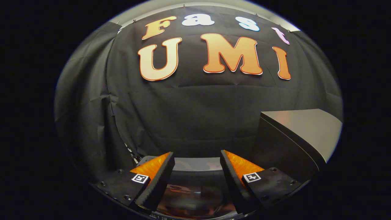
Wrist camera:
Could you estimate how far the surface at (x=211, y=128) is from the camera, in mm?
698 mm

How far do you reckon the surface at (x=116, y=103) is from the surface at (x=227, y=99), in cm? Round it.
85 cm

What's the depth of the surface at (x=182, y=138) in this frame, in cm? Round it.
75 cm

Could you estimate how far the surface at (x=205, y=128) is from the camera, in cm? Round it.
70 cm

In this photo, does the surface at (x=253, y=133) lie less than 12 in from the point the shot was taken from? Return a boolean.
false

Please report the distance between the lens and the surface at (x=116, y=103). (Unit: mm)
613 mm

